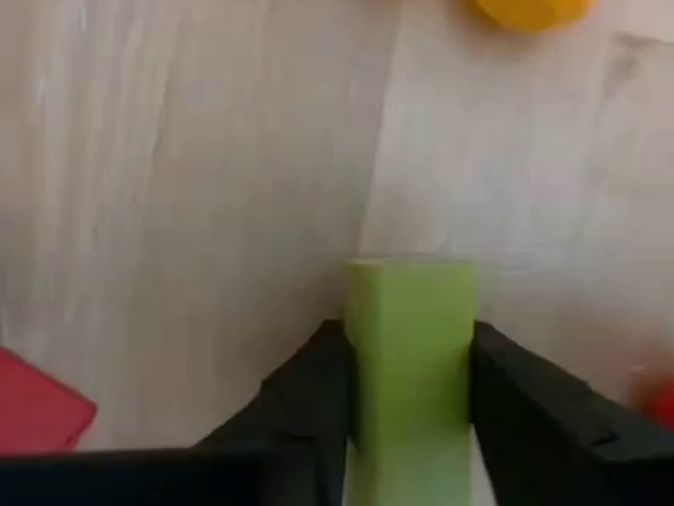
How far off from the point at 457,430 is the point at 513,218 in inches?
1.64

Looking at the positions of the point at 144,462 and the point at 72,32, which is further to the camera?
the point at 72,32

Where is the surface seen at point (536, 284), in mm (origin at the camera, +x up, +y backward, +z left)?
(-6, -97, -40)

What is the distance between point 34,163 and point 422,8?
7.9 centimetres

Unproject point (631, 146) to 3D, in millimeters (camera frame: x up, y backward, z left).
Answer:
(21, -95, -58)

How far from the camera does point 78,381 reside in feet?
0.33

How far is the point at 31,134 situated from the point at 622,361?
0.12 meters

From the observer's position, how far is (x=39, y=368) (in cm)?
10.0

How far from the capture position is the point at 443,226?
9.6 centimetres

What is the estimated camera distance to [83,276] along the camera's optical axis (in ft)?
0.32

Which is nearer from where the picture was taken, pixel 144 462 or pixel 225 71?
pixel 144 462

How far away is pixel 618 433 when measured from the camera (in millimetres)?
60

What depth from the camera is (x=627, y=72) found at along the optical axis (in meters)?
0.09

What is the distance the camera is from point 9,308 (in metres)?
0.10

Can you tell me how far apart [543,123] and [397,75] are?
0.098 feet

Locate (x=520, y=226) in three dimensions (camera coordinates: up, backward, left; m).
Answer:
(0.005, -0.096, -0.036)

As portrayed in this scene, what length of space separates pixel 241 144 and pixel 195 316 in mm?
34

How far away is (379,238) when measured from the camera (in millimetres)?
97

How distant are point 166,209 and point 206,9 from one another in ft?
0.12

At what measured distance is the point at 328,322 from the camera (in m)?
0.10
